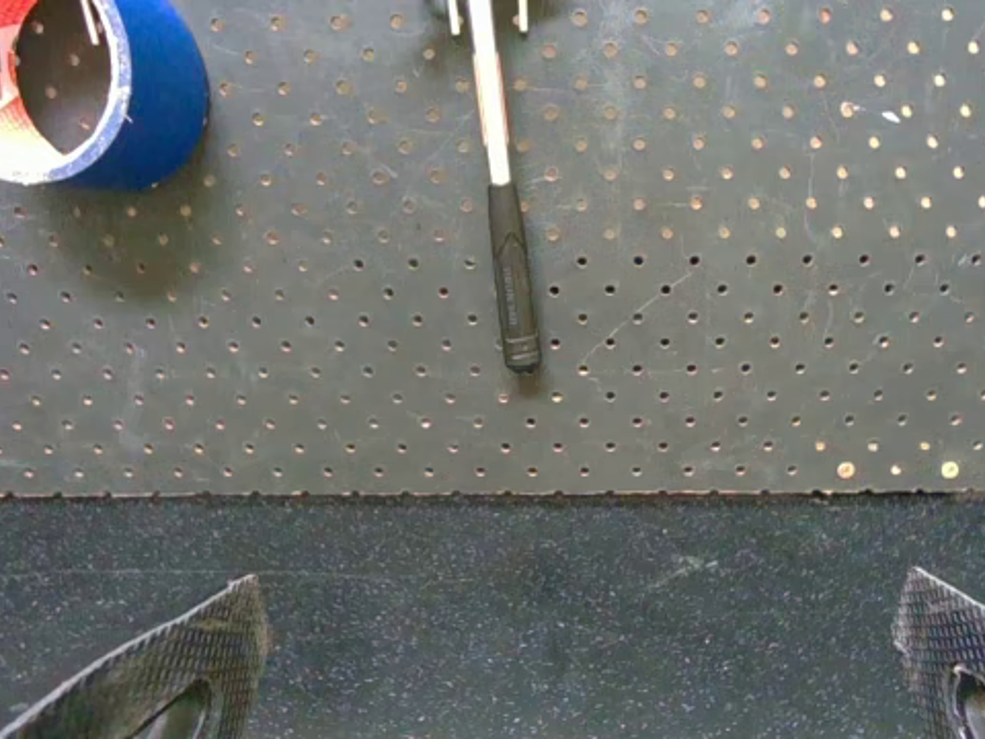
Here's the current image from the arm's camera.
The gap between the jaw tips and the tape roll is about 26.5 centimeters.
